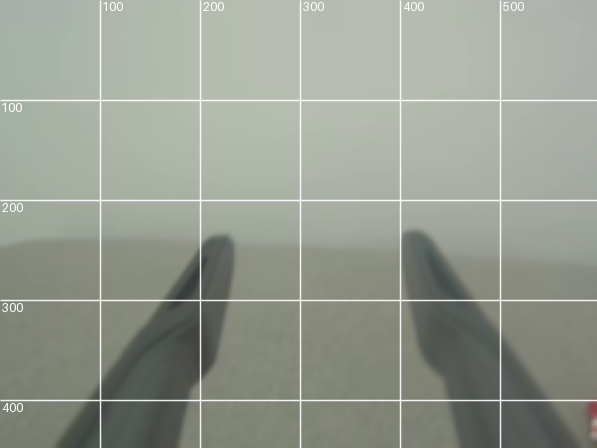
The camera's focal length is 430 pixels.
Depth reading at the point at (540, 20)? About 54.5 cm
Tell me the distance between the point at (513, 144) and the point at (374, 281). About 35.5 cm
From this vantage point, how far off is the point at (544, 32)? About 55.1 cm
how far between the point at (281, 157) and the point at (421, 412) About 44.8 cm
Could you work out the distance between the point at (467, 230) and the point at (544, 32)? About 31.2 cm
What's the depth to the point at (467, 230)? About 68.2 cm
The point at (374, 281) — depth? About 43.9 cm
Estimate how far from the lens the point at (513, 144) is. About 61.7 cm
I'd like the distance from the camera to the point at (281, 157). About 65.3 cm
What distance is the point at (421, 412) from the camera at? About 28.6 cm
